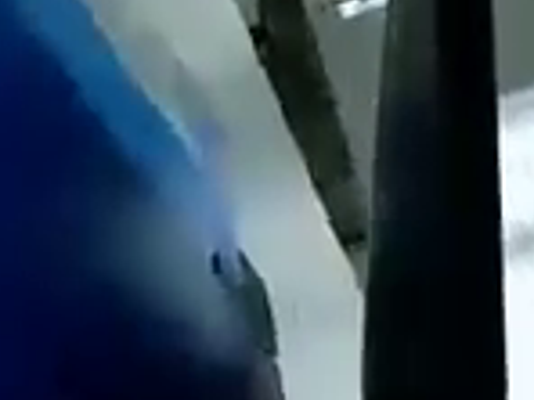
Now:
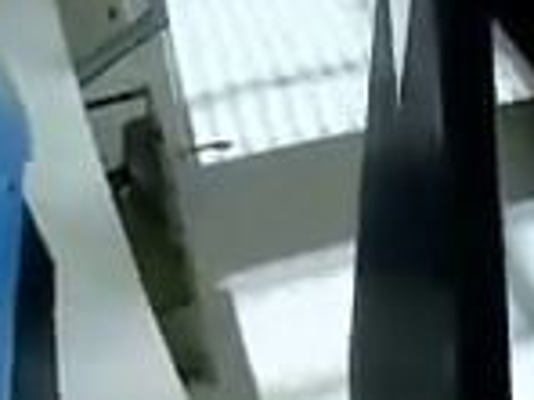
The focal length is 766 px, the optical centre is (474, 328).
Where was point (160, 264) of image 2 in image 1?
[312, 121]
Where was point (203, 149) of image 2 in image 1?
[345, 0]
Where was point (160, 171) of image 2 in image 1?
[302, 27]
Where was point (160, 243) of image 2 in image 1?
[309, 100]
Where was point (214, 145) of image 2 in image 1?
out of view
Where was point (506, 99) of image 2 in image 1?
out of view
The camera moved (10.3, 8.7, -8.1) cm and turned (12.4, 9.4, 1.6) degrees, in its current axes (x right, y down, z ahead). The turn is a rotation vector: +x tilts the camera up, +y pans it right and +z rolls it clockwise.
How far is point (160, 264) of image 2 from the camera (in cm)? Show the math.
Same point in image 1: (312, 121)
Lens distortion: too large to triangulate
Depth ≈ 257.2 cm
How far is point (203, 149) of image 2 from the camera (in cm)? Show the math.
Same point in image 1: (345, 0)
Lens distortion: too large to triangulate
Depth ≈ 328.4 cm
